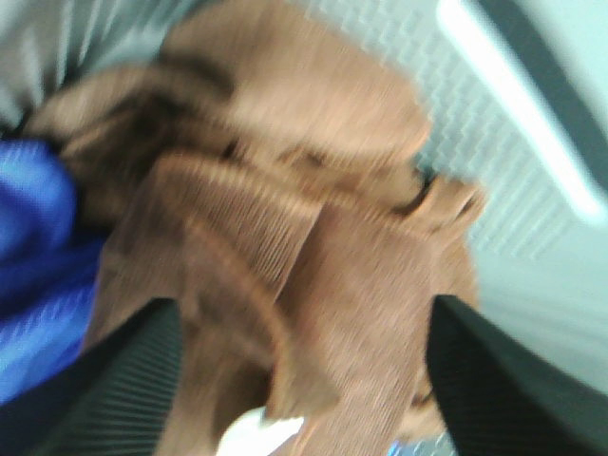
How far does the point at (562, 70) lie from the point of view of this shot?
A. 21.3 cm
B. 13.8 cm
B. 13.8 cm
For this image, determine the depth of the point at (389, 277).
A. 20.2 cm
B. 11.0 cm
A. 20.2 cm
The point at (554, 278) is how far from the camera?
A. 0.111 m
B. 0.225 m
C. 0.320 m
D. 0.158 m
B. 0.225 m
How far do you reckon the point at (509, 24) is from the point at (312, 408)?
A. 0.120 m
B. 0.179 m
A. 0.120 m
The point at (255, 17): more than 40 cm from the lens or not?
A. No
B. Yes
A. No
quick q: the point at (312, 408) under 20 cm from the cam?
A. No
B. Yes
B. Yes
